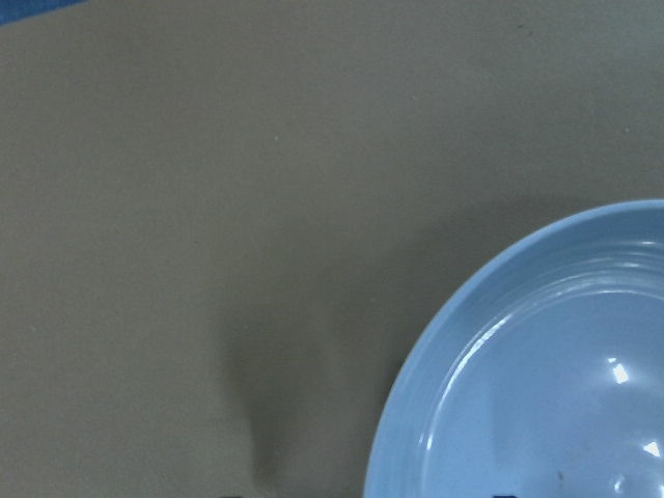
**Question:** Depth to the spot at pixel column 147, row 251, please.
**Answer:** 15.6 centimetres

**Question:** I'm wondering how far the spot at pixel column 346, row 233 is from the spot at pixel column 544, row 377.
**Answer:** 8.2 centimetres

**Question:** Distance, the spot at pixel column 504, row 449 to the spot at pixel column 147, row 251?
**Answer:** 13.3 centimetres

